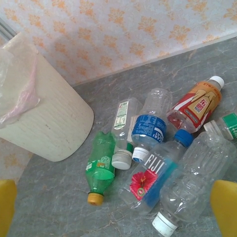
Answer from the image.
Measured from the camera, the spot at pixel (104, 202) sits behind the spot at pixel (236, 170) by 4.1 inches.
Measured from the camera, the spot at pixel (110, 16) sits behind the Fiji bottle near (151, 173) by 9.8 inches.
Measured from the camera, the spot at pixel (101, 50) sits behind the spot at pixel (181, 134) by 13.6 inches.
